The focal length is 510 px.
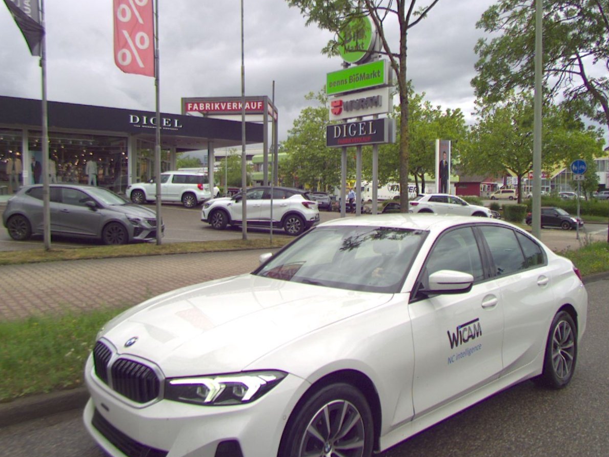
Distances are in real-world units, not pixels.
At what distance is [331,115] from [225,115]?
1290 centimetres

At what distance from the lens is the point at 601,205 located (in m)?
50.8

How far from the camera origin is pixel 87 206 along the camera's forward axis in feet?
40.2

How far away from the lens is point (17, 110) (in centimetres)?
2090

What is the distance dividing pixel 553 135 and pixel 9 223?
149ft

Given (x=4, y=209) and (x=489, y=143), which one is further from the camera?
(x=489, y=143)

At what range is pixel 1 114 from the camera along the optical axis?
20.5m

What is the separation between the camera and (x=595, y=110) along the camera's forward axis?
1744cm

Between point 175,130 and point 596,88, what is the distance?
732 inches

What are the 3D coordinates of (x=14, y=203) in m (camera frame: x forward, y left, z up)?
(12.40, 7.29, 0.59)

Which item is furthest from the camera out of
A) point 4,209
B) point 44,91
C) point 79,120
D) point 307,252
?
point 79,120

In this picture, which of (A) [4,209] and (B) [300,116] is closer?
(A) [4,209]

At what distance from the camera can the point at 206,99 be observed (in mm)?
26760

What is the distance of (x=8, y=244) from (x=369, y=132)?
1222 cm

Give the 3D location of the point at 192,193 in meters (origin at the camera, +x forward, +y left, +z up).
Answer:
(24.22, 5.42, 1.61)

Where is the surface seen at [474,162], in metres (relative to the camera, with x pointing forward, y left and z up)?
(49.29, -16.17, 6.08)

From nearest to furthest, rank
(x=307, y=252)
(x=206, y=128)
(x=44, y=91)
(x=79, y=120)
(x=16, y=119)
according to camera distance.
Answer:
(x=307, y=252)
(x=44, y=91)
(x=16, y=119)
(x=79, y=120)
(x=206, y=128)

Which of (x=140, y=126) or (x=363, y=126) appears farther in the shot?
(x=140, y=126)

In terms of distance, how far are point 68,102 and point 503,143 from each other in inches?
1523

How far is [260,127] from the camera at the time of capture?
29149mm

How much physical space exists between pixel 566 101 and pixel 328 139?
8.44m

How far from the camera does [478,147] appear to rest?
48297 millimetres

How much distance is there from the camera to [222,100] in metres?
26.7
